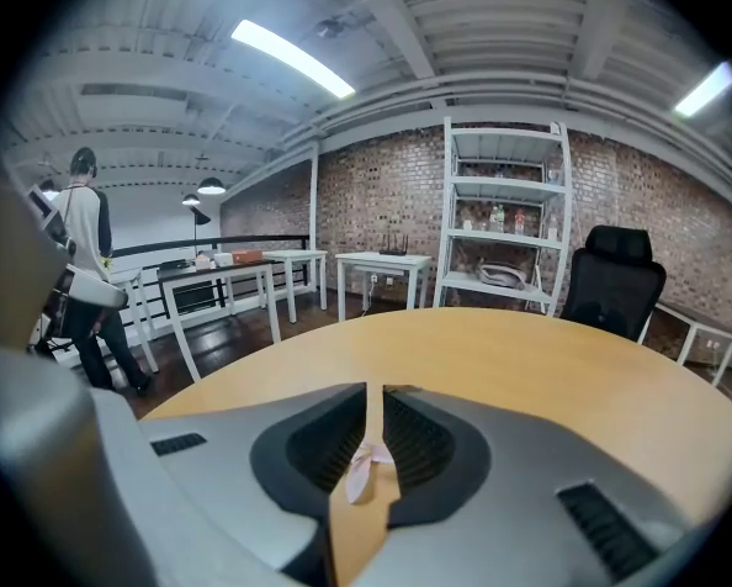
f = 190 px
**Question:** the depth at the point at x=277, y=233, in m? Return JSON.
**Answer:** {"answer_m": 3.696}

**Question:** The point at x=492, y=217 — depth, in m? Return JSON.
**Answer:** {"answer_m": 1.254}

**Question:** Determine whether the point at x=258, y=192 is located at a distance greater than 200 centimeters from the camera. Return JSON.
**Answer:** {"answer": true}

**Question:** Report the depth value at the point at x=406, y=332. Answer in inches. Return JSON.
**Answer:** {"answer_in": 13.2}

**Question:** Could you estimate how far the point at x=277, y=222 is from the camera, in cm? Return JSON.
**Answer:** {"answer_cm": 364.2}

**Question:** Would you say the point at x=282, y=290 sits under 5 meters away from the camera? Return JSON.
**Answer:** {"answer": true}

